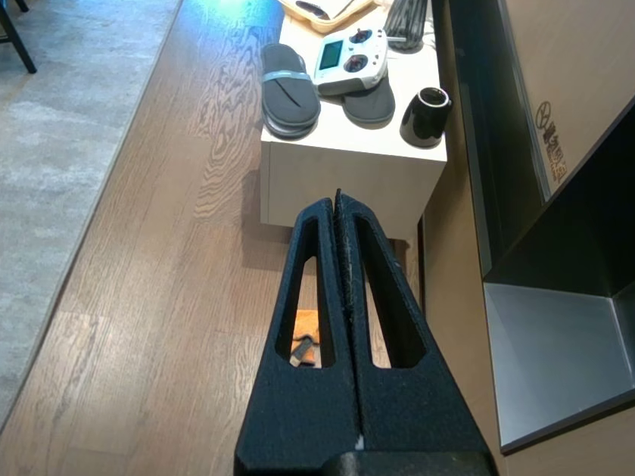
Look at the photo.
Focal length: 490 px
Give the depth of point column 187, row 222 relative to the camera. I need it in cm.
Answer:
About 132.5 centimeters
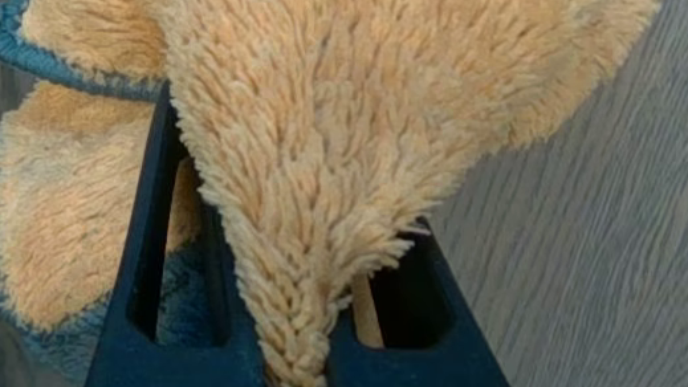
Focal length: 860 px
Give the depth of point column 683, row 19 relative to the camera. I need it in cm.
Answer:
About 44.2 centimeters
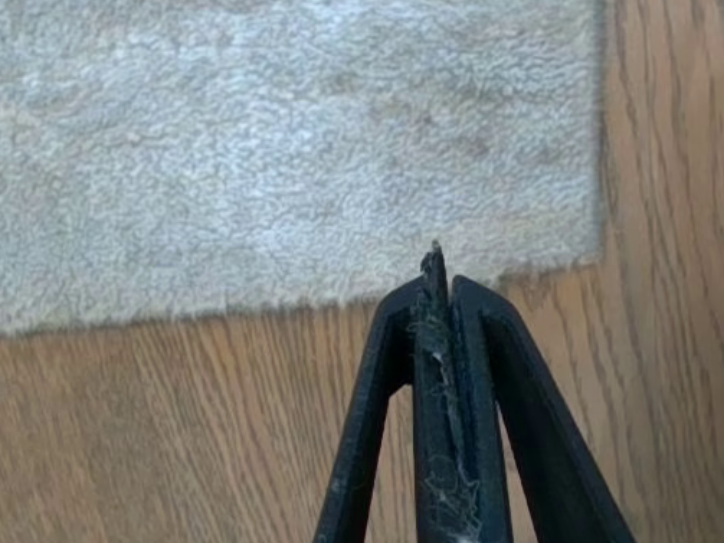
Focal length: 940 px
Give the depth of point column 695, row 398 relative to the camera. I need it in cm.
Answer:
About 46.1 centimeters
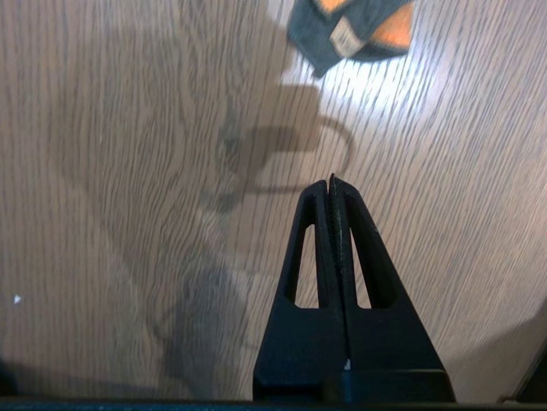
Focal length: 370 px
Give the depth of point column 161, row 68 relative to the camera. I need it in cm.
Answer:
About 31.8 centimeters
